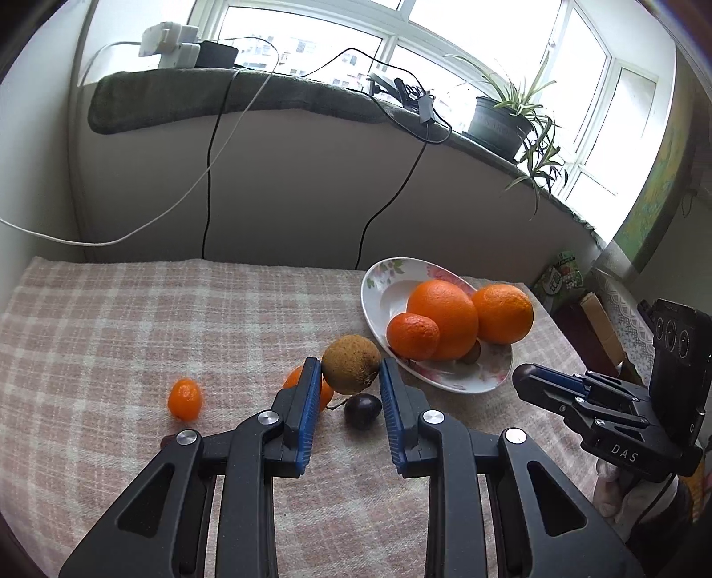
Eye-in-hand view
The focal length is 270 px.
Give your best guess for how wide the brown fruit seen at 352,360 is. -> about 2.7 cm
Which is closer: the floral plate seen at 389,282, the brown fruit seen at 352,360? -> the brown fruit
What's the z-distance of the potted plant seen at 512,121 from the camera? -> about 40.5 cm
